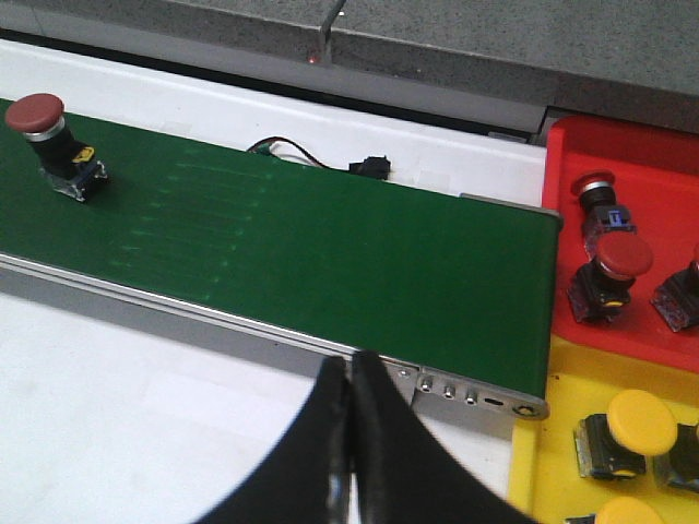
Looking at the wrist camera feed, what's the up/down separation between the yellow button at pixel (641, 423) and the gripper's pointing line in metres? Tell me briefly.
A correction of 0.130 m down.
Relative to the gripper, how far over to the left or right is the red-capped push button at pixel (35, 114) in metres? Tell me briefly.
Probably 0.213 m left.
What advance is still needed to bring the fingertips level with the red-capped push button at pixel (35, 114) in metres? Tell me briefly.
The red-capped push button at pixel (35, 114): 0.273 m.
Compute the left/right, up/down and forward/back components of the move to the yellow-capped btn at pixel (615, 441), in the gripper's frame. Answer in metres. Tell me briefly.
Move 0.160 m right, 0.155 m down and 0.172 m forward.
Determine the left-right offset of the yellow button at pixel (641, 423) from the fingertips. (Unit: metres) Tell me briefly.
For the yellow button at pixel (641, 423): 0.164 m right.
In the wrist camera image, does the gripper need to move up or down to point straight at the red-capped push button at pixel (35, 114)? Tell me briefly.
Up, in the image.
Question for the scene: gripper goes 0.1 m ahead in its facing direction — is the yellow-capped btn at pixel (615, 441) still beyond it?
yes
